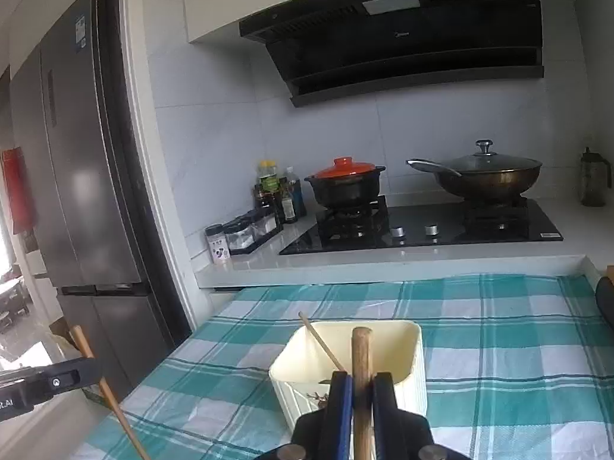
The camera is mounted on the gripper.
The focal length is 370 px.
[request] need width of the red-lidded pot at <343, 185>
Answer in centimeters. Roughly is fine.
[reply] 21 centimeters.
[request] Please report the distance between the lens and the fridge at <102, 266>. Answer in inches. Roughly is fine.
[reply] 42 inches.
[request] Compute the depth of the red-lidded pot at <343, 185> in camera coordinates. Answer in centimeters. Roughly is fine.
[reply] 103 centimeters.
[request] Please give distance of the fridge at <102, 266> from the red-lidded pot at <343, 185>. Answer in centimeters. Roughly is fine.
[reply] 89 centimeters.
